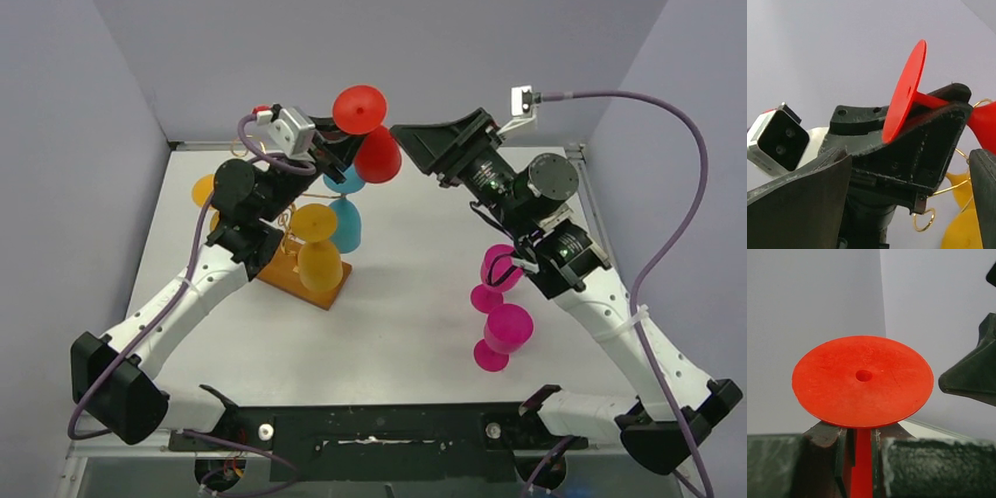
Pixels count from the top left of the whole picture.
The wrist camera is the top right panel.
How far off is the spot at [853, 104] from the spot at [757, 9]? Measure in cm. 30.1 centimetres
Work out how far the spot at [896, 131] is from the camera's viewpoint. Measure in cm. 19.1 centimetres
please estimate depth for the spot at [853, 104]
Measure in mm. 758 millimetres
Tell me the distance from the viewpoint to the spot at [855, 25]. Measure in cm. 74.1 centimetres
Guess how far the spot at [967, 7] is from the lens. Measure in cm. 80.9 centimetres
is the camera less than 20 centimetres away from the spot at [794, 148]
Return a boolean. false
